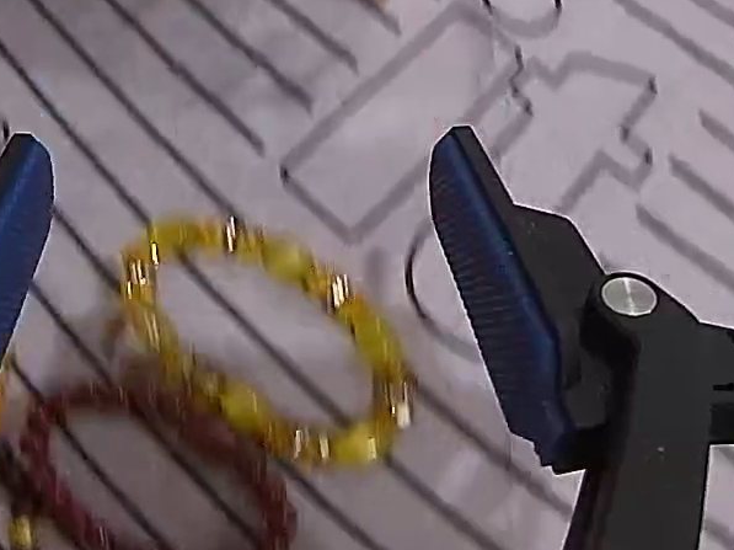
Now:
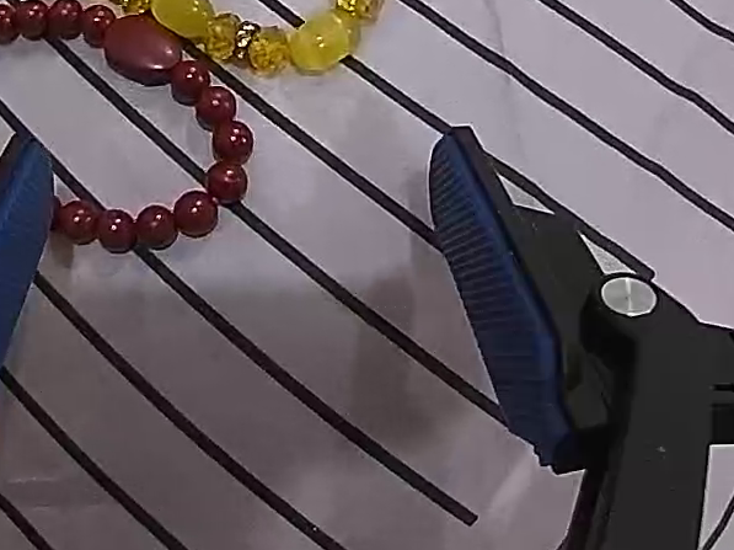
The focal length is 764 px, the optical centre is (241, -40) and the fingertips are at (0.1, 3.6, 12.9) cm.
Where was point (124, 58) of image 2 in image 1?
[194, 438]
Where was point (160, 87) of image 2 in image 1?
[224, 467]
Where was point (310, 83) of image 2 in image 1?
[352, 476]
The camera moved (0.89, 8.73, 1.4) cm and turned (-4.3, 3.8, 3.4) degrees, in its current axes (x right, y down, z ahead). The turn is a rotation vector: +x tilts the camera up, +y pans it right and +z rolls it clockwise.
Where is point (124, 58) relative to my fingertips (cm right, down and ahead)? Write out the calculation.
In image 1: (194, 438)
Lens distortion: too large to triangulate
Depth ≈ 15.3 cm
Right of the camera = (x - centre x) × depth / focal length = (124 - 241) × 15.3 / 764 = -2.3 cm
Down from the camera = (y - centre y) × depth / focal length = (58 - (-40)) × 15.3 / 764 = 2.0 cm
Offset = (right, down, depth) - fingertips = (-2.3, 2.0, 15.3) - (0.1, 3.6, 12.9) = (-2.4, -1.6, 2.4) cm
Between the fingers? no
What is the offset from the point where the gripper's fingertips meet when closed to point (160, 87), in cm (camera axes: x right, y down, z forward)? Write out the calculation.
In image 1: (224, 467)
Lens distortion: too large to triangulate
Depth ≈ 15.4 cm
Right of the camera = (x - centre x) × depth / focal length = (160 - 241) × 15.4 / 764 = -1.6 cm
Down from the camera = (y - centre y) × depth / focal length = (87 - (-40)) × 15.4 / 764 = 2.6 cm
Offset = (right, down, depth) - fingertips = (-1.6, 2.6, 15.4) - (0.1, 3.6, 12.9) = (-1.7, -1.0, 2.5) cm
Between the fingers? no
